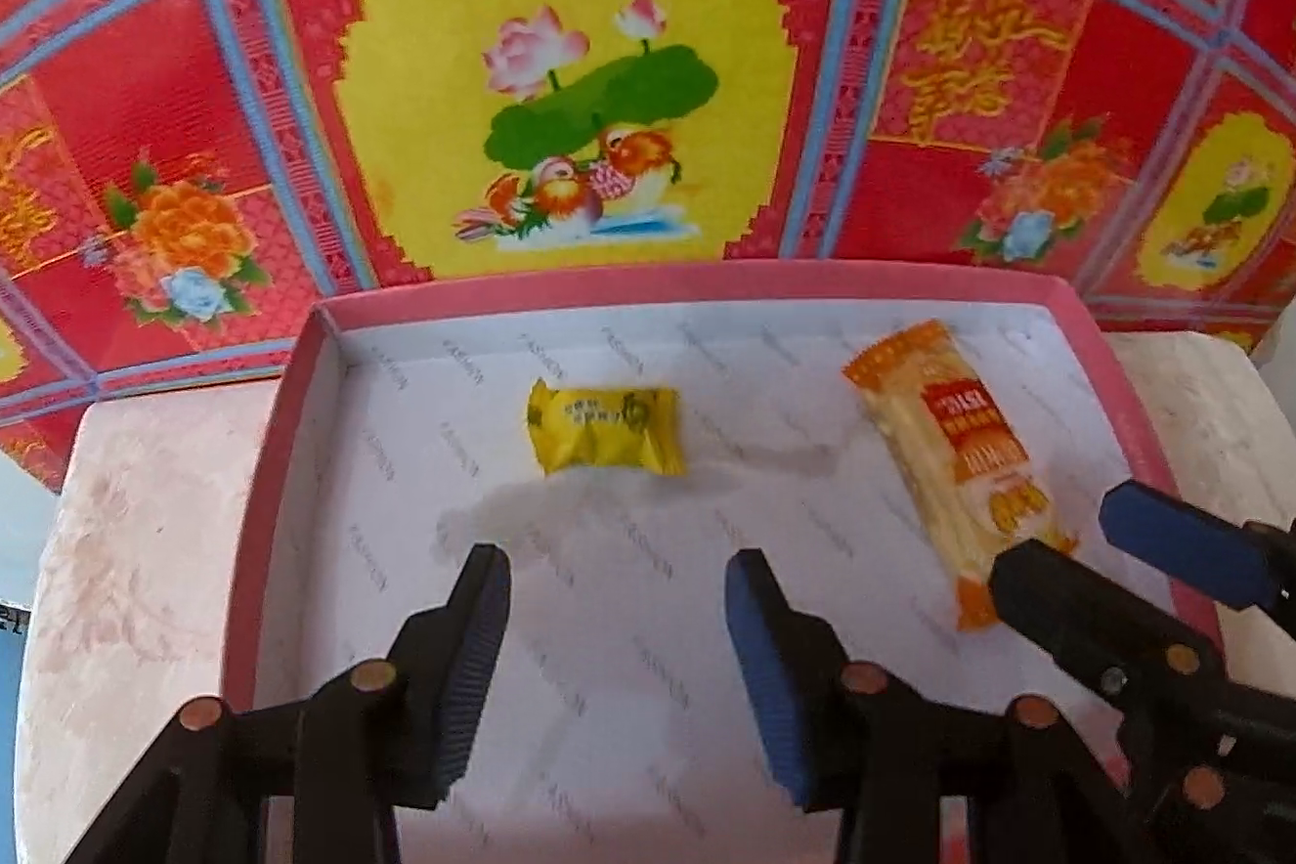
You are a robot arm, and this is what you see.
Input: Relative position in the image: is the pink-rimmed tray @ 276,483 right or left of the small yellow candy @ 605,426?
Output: left
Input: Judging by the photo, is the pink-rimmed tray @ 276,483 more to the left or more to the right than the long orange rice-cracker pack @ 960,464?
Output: left
